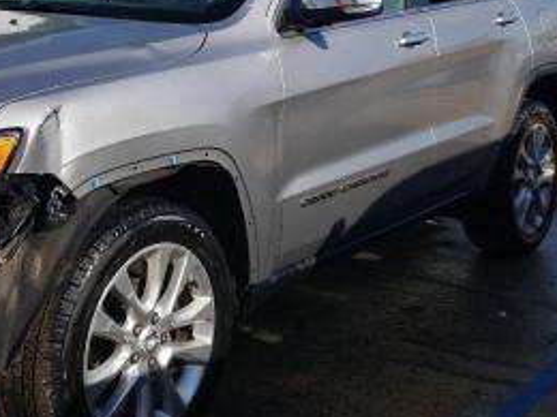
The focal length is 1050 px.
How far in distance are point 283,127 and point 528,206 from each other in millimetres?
2538

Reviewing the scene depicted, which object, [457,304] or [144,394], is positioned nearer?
[144,394]

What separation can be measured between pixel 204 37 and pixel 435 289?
2.43 meters

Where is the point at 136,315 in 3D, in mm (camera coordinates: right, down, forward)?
(-435, 324, 3209)

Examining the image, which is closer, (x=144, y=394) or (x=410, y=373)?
(x=144, y=394)

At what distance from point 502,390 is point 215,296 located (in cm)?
132

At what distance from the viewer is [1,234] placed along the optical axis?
2.68 metres

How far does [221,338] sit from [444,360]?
4.25ft

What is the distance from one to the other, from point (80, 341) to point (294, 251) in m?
1.11

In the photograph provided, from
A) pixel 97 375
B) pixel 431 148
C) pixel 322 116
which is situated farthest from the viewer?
pixel 431 148

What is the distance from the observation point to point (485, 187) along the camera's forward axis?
536 cm

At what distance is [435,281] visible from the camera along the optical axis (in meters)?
5.52

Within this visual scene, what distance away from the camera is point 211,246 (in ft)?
11.1

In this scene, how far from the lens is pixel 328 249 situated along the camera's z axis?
4.07 metres

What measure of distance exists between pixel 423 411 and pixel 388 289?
1483 millimetres

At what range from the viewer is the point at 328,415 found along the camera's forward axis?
3884mm

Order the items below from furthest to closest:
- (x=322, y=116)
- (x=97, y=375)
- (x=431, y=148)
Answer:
(x=431, y=148) > (x=322, y=116) > (x=97, y=375)

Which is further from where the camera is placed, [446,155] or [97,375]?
[446,155]

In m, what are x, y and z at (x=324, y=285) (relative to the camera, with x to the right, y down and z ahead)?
(0.23, 0.39, 5.41)

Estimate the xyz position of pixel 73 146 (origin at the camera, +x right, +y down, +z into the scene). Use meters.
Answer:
(-0.56, -0.17, 2.84)

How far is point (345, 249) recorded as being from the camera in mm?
4180

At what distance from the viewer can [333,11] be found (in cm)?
370

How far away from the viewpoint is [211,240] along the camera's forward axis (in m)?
3.36
